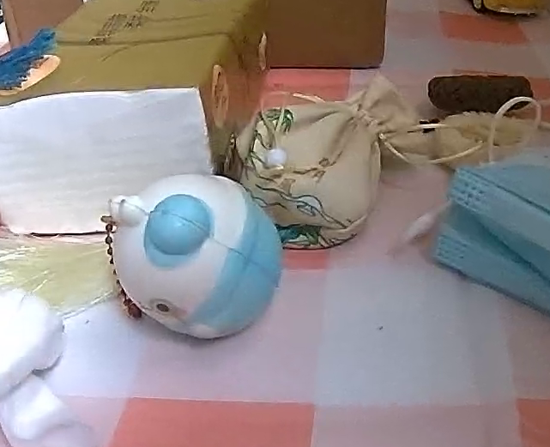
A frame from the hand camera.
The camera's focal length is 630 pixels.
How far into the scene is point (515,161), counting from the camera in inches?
Approximately 8.0 inches
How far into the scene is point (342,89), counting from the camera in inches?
Approximately 13.2 inches
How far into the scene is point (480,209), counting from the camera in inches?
Approximately 7.5 inches
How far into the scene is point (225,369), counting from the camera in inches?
Approximately 7.4 inches
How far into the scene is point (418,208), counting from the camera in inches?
Approximately 9.6 inches
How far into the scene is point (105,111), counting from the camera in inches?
Approximately 8.6 inches
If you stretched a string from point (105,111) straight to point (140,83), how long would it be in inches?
Approximately 0.6 inches
